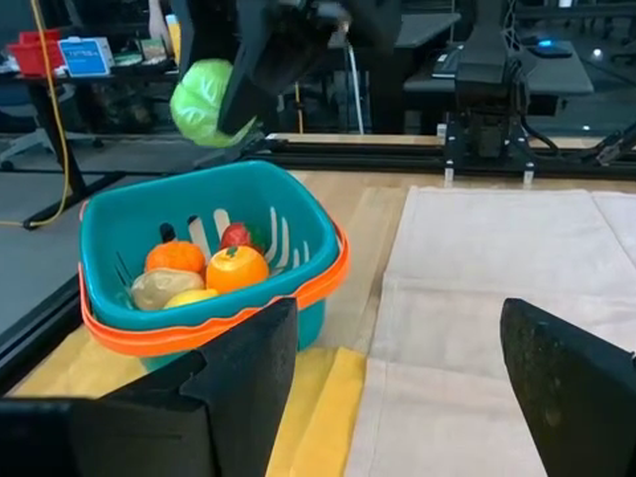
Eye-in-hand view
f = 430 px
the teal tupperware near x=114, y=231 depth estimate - 39.0 centimetres.
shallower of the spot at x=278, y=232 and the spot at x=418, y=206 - The spot at x=278, y=232.
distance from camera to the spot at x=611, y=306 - 33.3 centimetres.
